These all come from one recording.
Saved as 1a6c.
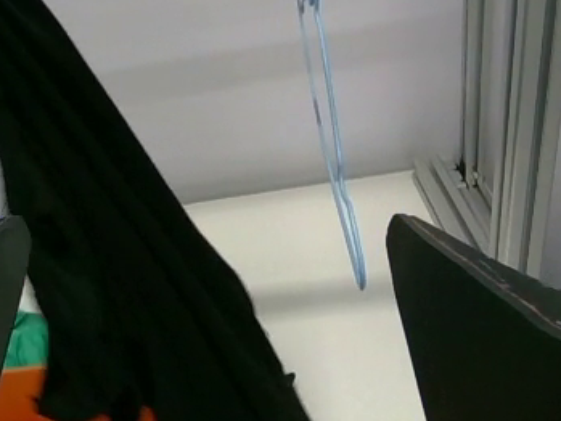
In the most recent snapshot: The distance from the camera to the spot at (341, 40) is 90.1 cm.
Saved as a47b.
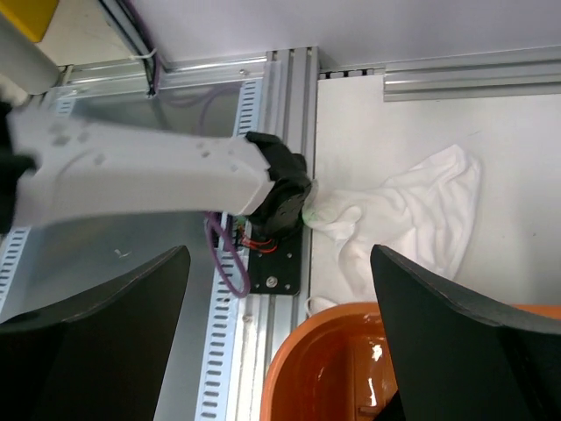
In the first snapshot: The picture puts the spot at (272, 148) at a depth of 99.6 cm.
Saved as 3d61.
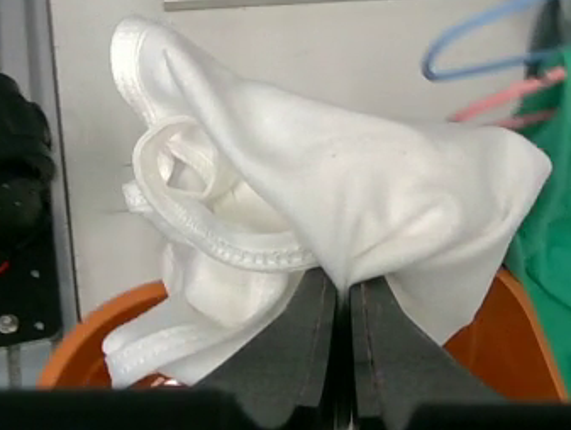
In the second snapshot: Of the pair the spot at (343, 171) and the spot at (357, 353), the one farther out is the spot at (343, 171).
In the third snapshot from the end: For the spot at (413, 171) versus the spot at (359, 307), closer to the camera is the spot at (359, 307).
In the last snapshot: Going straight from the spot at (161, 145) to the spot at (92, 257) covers 38.1 cm.
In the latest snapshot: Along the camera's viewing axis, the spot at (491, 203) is 13.9 cm out.
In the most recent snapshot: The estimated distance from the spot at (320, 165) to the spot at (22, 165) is 33.0 cm.
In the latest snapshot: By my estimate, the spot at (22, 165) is 42.1 cm from the camera.
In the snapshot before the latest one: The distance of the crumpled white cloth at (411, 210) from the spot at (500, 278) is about 12.4 cm.
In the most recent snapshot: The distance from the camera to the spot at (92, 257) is 53.0 cm.
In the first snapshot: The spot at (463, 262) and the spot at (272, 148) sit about 88.9 cm from each other.
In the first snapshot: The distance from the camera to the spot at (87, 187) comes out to 35.9 cm.
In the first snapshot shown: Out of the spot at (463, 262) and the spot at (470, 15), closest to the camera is the spot at (463, 262).
